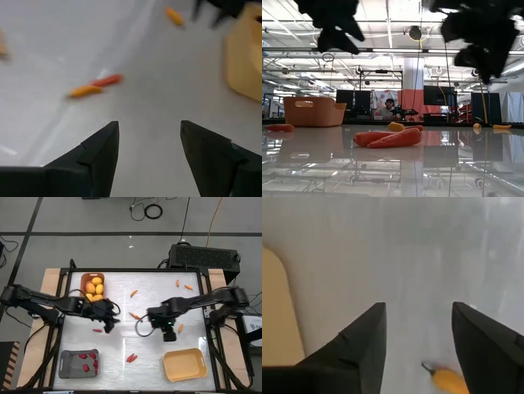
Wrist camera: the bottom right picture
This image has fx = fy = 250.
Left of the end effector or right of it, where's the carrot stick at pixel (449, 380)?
right
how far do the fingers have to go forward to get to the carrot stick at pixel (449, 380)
8.4 cm
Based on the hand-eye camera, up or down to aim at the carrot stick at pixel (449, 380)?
down
